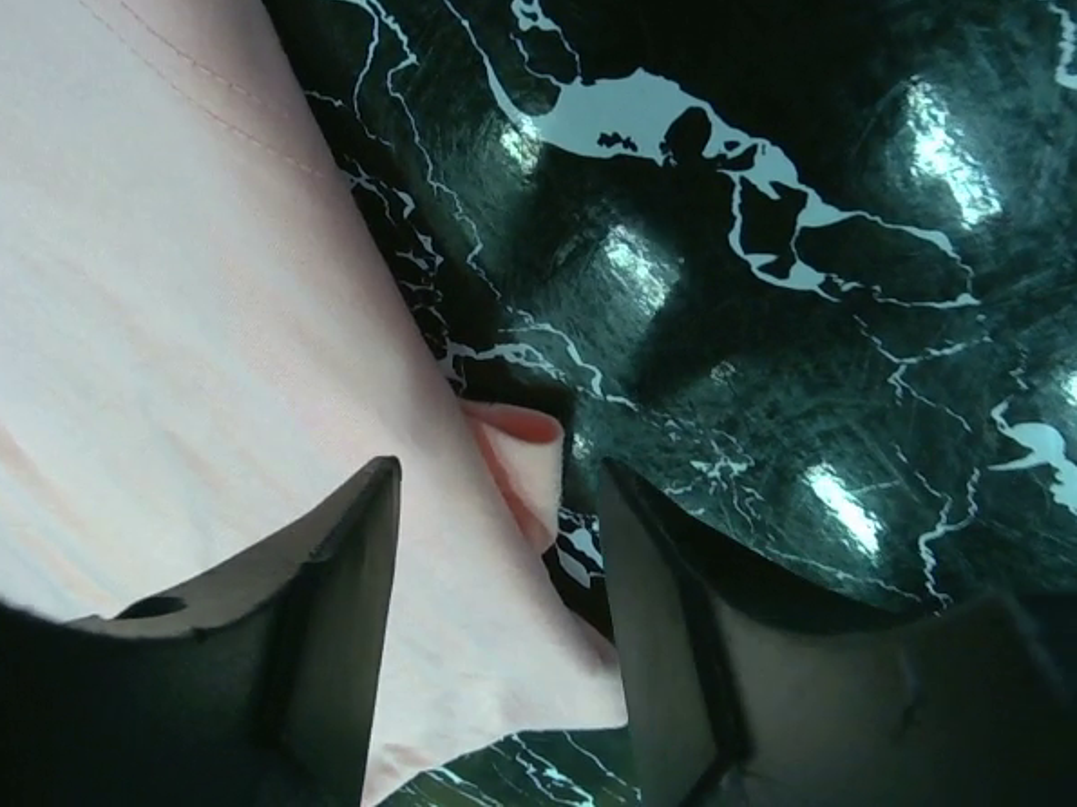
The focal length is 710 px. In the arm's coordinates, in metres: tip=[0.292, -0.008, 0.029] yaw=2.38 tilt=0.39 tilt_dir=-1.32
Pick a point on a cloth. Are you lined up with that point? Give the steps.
Cloth: pixel (169, 341)
Where the gripper would land: (526, 412)
Gap right in the image ≈ -0.101 m
Gap up in the image ≈ -0.001 m
Image right, in the arm's axes = (cos(yaw), sin(yaw)) = (cos(2.38), sin(2.38)) = (-0.724, 0.690)
Image up, in the arm's axes = (-sin(yaw), cos(yaw)) = (-0.690, -0.724)
Move = gap right × image right + gap up × image up = -0.101 × (-0.724, 0.690) + (-0.001) × (-0.690, -0.724) = (0.074, -0.069) m
New position = tip + move = (0.292, -0.008) + (0.074, -0.069) = (0.366, -0.077) m
Length of the move = √(0.074² + (-0.069)²) = 0.101 m
Lined up (within 0.02 m)? 0.101 ≥ 0.02, so no
